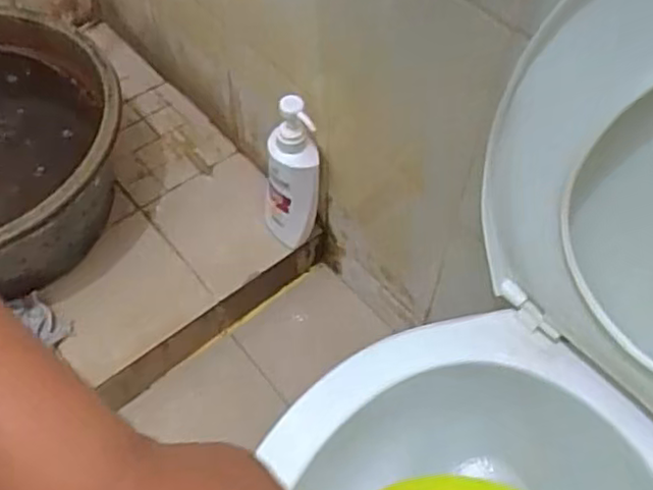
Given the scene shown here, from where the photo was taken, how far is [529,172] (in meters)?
0.555

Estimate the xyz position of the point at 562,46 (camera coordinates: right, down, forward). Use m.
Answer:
(0.155, -0.131, 0.457)

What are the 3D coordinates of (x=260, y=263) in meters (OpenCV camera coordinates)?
(-0.094, 0.026, 0.987)

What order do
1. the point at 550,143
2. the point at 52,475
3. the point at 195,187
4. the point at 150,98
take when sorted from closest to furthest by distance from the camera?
the point at 52,475 < the point at 550,143 < the point at 195,187 < the point at 150,98

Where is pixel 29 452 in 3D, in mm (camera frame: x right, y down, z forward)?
(-101, 71, 236)

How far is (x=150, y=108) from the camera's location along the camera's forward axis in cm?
119.5

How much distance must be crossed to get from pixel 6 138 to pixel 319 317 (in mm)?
551

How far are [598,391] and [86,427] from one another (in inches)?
18.81

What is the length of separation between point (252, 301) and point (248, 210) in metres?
0.134

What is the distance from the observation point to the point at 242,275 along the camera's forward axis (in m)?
0.979

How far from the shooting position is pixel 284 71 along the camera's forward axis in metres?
0.882

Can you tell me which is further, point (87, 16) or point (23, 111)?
point (87, 16)

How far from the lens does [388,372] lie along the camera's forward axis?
2.026ft

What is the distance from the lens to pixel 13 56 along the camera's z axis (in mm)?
1017

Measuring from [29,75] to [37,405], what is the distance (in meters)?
0.904

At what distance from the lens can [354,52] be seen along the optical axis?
2.608 ft

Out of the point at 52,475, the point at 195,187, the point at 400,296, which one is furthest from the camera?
the point at 195,187

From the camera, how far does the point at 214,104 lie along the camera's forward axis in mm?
1108

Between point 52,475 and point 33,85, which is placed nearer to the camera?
point 52,475

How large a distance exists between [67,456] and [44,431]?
0.012 m

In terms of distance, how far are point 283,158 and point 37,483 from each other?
0.668 m

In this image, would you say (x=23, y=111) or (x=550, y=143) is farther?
(x=23, y=111)

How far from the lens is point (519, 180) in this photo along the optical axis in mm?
570
